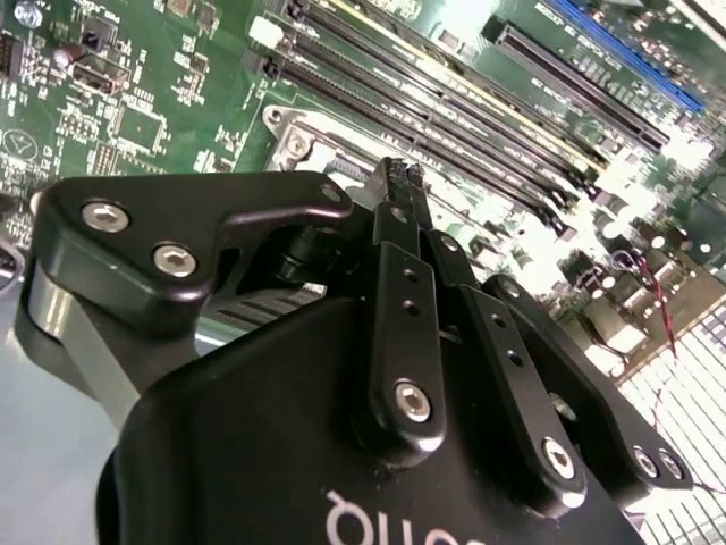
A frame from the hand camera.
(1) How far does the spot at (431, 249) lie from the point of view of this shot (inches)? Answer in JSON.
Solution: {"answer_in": 5.0}
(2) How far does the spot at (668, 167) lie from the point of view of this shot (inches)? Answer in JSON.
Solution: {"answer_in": 8.0}
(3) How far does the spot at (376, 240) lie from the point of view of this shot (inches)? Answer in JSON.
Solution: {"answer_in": 4.4}
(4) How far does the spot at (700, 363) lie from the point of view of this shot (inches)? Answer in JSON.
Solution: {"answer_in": 8.0}
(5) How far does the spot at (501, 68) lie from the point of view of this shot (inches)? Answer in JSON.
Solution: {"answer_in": 6.8}
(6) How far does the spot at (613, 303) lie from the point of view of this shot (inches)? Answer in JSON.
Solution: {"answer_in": 9.3}
